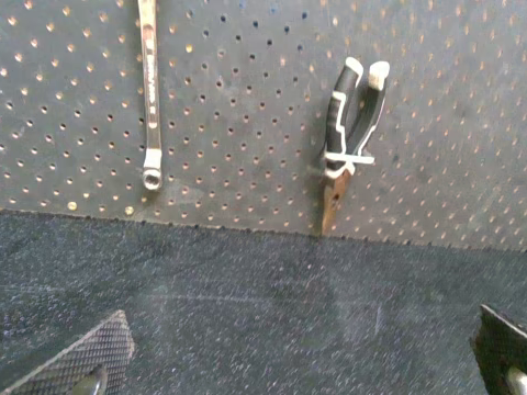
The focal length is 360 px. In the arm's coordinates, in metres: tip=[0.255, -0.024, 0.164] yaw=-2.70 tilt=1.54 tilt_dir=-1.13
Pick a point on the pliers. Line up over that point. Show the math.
Pliers: pixel (346, 142)
Spot straight below the gripper: below the picture
Offset right in the picture: about 0.037 m
Offset up in the picture: about 0.250 m
Picture right, in the arm's axes = (cos(yaw), sin(yaw)) = (cos(-2.70), sin(-2.70)) = (-0.904, -0.427)
Picture up, in the arm's axes = (-sin(yaw), cos(yaw)) = (0.427, -0.904)
Move = offset right * picture right + offset up * picture up = 0.037 * (-0.904, -0.427) + 0.250 * (0.427, -0.904) = (0.073, -0.242) m
Goal = tip + move = (0.255, -0.024) + (0.073, -0.242) = (0.328, -0.266) m
Length of the move = sqrt(0.073^2 + (-0.242)^2) = 0.253 m
Lined up already (within 0.02 m)? 0.253 >= 0.02, so no
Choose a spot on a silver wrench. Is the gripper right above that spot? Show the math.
Silver wrench: pixel (148, 67)
Spot straight below the gripper: below the picture
Offset right in the picture: about -0.136 m
Offset up in the picture: about 0.222 m
Picture right, in the arm's axes = (cos(yaw), sin(yaw)) = (cos(-2.70), sin(-2.70)) = (-0.904, -0.427)
Picture up, in the arm's axes = (-sin(yaw), cos(yaw)) = (0.427, -0.904)
Move = offset right * picture right + offset up * picture up = -0.136 * (-0.904, -0.427) + 0.222 * (0.427, -0.904) = (0.218, -0.143) m
Goal = tip + move = (0.255, -0.024) + (0.218, -0.143) = (0.473, -0.167) m
Length of the move = sqrt(0.218^2 + (-0.143)^2) = 0.261 m
Lined up (within 0.02 m)? 0.261 >= 0.02, so no
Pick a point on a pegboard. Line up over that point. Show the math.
Pegboard: pixel (509, 146)
Spot straight below the gripper: below the picture
Offset right in the picture: about 0.204 m
Offset up in the picture: about 0.285 m
Picture right, in the arm's axes = (cos(yaw), sin(yaw)) = (cos(-2.70), sin(-2.70)) = (-0.904, -0.427)
Picture up, in the arm's axes = (-sin(yaw), cos(yaw)) = (0.427, -0.904)
Move = offset right * picture right + offset up * picture up = 0.204 * (-0.904, -0.427) + 0.285 * (0.427, -0.904) = (-0.063, -0.345) m
Goal = tip + move = (0.255, -0.024) + (-0.063, -0.345) = (0.192, -0.369) m
Length of the move = sqrt((-0.063)^2 + (-0.345)^2) = 0.351 m
Lined up already (within 0.02 m)? 0.351 >= 0.02, so no
